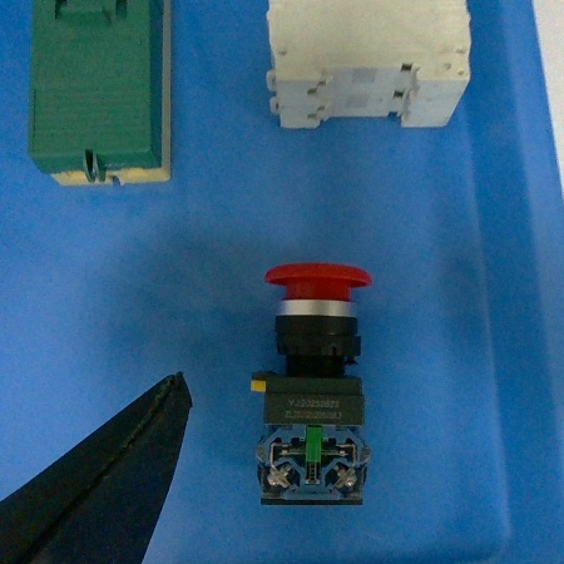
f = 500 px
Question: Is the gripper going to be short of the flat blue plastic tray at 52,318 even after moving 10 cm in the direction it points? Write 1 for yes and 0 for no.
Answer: 0

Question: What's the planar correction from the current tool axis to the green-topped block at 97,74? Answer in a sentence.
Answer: The gripper should go 9.4 cm left and 4.3 cm up.

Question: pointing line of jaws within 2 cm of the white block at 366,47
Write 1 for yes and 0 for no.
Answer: 0

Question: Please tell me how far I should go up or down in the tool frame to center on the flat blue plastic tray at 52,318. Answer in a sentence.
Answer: It's 3.8 cm down.

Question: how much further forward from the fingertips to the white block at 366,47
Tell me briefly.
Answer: 11.8 cm ahead.

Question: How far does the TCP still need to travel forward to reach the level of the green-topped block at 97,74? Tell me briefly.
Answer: About 11.0 cm, forward only.

